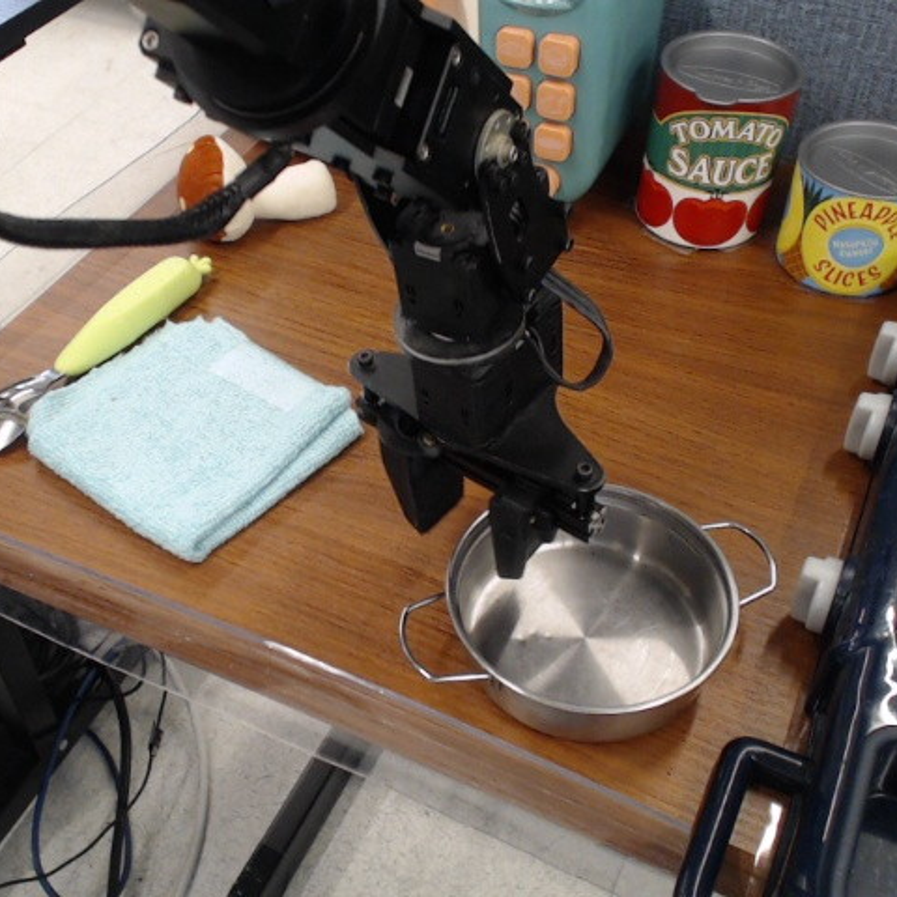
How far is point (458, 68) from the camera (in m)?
0.25
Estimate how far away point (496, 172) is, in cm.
27.7
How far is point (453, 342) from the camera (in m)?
0.33
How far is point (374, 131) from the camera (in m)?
0.24
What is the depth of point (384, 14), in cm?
20.7
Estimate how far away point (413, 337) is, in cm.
33.3
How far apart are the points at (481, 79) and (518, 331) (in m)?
0.09
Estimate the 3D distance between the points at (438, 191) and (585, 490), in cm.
11.9
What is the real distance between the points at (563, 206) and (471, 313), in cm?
4.1
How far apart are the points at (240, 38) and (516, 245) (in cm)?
12.1
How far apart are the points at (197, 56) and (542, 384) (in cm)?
18.3
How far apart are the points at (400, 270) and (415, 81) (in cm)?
7.4
